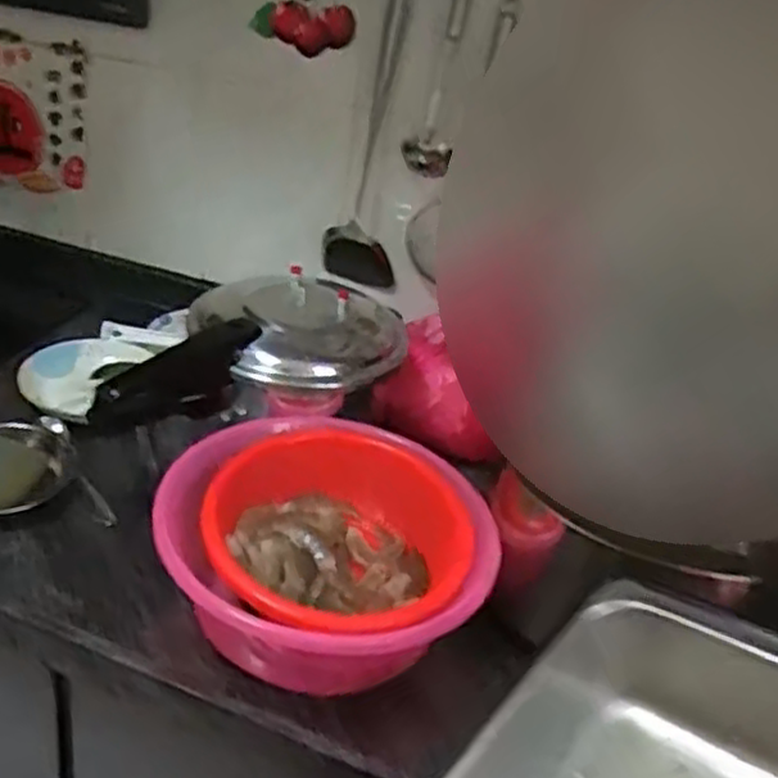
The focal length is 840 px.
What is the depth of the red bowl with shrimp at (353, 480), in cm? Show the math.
Endpoints: (199, 530), (474, 530)
Real span ≈ 24.5 cm
Span in the image = 474 - 199 = 275 px
Depth = focal length · real span / span in the image = 840 · 24.5 / 275 = 74.8 cm
